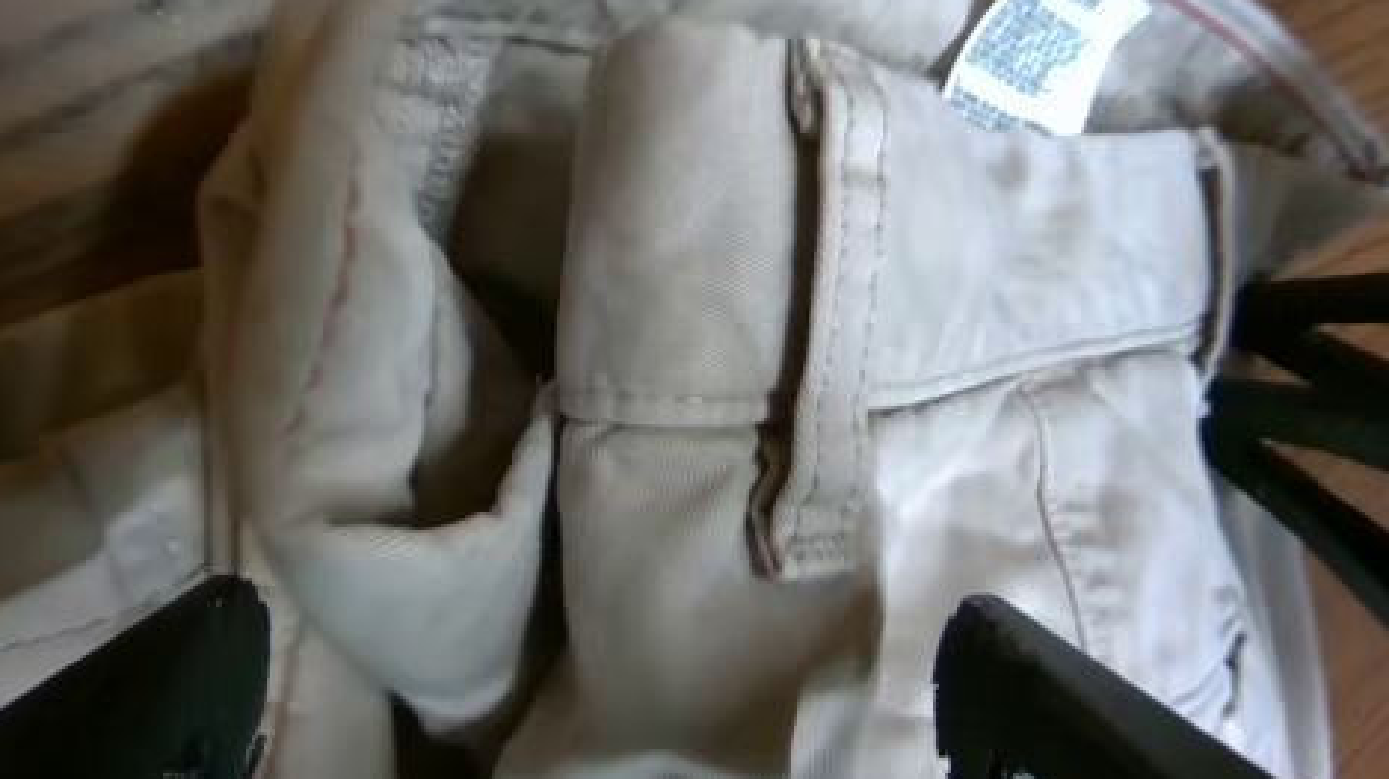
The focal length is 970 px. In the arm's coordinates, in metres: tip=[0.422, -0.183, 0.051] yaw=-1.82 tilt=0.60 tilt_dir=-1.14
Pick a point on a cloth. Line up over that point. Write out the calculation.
Cloth: pixel (670, 362)
Where the gripper would land: (600, 630)
Offset right in the picture ≈ 0.008 m
Offset up in the picture ≈ 0.027 m
Picture right, in the arm's axes = (cos(yaw), sin(yaw)) = (cos(-1.82), sin(-1.82)) = (-0.247, -0.969)
Picture up, in the arm's axes = (-sin(yaw), cos(yaw)) = (0.969, -0.247)
Move = offset right * picture right + offset up * picture up = 0.008 * (-0.247, -0.969) + 0.027 * (0.969, -0.247) = (0.024, -0.014) m
Goal = tip + move = (0.422, -0.183) + (0.024, -0.014) = (0.446, -0.197) m
Distance to move = sqrt(0.024^2 + (-0.014)^2) = 0.028 m
Lined up before the move (within 0.02 m)? 0.028 >= 0.02, so no
